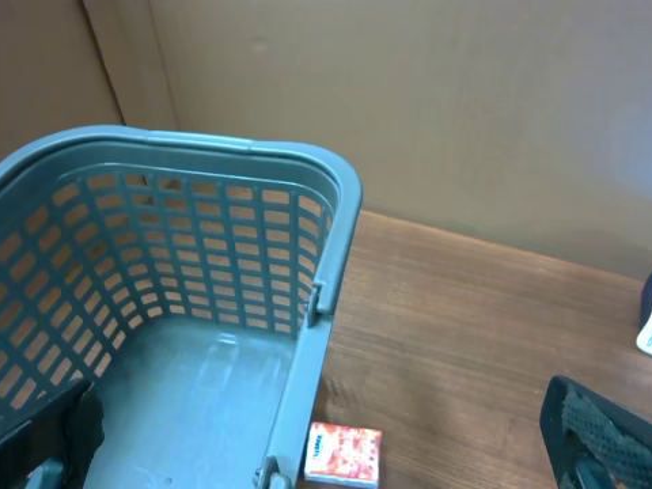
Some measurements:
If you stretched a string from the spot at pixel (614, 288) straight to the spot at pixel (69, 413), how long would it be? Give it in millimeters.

710

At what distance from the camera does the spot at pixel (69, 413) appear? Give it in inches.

3

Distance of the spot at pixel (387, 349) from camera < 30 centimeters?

No

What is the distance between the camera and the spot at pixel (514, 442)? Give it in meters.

0.47

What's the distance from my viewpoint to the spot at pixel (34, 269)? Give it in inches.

15

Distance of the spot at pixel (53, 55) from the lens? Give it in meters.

0.56

